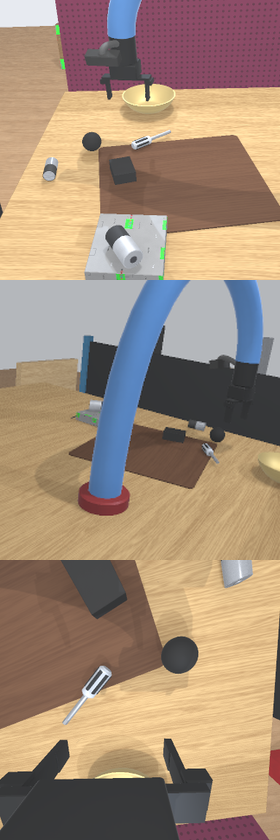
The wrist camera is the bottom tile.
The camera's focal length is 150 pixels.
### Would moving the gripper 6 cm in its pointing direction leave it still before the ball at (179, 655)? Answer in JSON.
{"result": false}

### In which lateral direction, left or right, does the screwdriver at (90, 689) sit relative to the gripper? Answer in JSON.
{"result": "left"}

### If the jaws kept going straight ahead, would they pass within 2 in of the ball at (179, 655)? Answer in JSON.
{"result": false}

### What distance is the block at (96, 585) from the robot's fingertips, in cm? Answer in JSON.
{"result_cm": 17}

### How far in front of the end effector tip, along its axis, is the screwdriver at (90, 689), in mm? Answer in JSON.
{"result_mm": 77}

